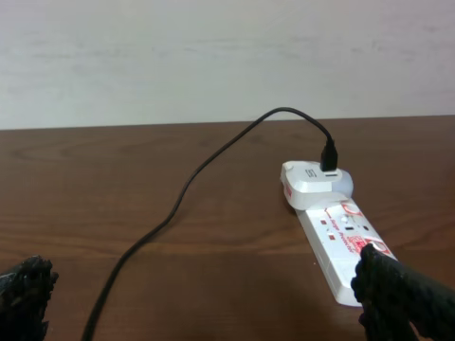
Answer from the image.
How far is the white adapter @ (318,190) displaced sideways from the gripper fingers? Reply in plain English. Estimate: 13.0 centimeters right.
Advance the TCP 30 centimeters along its approach direction: would it remain short of the white adapter @ (318,190)? (yes/no) No
